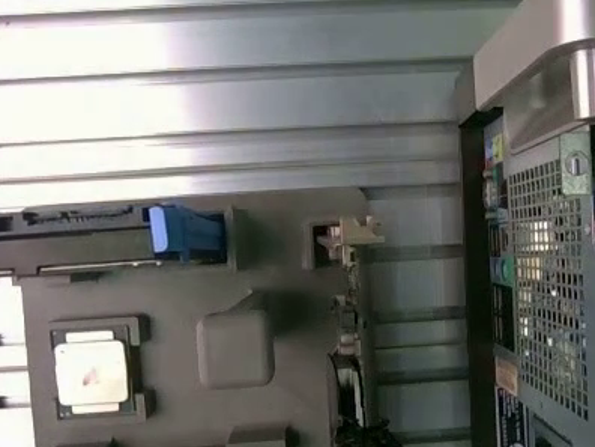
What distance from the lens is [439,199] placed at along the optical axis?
37.8cm

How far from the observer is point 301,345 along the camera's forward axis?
372mm

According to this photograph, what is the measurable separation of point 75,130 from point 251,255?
137 mm

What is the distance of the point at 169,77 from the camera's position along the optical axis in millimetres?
387

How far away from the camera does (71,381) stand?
35.8 cm

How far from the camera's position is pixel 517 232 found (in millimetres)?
309

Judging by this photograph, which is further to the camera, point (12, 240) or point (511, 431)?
point (511, 431)

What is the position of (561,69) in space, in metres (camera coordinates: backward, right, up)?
(-0.235, 0.106, 0.062)

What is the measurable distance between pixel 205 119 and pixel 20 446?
0.787 ft

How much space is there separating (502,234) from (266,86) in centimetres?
17.3

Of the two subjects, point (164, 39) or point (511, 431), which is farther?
point (164, 39)

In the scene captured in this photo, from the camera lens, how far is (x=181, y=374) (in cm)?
37.3

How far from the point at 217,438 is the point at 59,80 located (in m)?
0.248

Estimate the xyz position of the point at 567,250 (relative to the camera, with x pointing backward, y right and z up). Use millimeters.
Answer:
(-247, 116, -12)

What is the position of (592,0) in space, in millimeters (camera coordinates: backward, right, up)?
(-210, 106, 80)

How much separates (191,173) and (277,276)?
0.279ft

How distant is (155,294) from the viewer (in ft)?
1.228

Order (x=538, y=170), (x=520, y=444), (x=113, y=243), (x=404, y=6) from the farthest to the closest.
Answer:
(x=404, y=6) → (x=520, y=444) → (x=538, y=170) → (x=113, y=243)

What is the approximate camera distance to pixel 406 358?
0.376m

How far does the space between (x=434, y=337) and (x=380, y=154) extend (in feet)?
0.405

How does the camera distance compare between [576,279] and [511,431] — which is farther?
[511,431]

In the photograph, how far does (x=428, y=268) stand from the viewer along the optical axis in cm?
37.7

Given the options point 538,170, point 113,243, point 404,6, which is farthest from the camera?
point 404,6
